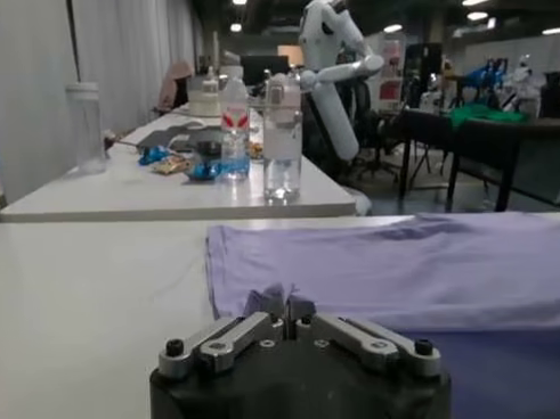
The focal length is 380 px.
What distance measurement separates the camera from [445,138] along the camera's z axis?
2.616 meters

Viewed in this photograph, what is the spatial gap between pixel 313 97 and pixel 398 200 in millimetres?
1492

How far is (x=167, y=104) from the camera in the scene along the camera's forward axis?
190.27 inches

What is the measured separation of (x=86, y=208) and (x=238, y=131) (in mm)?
332

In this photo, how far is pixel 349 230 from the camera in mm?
525

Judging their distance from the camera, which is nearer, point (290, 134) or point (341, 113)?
point (290, 134)

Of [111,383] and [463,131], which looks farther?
[463,131]

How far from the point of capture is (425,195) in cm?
345.9

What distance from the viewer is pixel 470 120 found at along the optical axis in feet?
7.770

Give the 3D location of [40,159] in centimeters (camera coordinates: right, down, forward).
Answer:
(-139.7, -28.9, 212.3)

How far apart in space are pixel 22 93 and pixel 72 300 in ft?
6.940

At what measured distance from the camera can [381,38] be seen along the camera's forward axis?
5.001 metres

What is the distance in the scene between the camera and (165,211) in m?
0.607

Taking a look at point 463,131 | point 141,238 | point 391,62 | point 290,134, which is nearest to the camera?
point 141,238

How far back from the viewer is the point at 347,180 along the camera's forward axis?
12.618 ft

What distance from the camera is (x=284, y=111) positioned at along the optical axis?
0.631 meters

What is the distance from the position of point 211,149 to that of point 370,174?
331.7cm

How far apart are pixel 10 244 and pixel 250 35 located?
6515 millimetres

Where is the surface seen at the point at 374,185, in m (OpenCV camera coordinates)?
(0.928, -0.240, 3.752)

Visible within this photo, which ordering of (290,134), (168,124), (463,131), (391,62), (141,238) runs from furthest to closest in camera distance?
(391,62), (463,131), (168,124), (290,134), (141,238)

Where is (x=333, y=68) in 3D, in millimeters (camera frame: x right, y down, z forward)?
(275, -725, 1961)

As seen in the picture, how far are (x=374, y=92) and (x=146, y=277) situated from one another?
17.158 feet

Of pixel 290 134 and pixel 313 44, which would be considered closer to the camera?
pixel 290 134
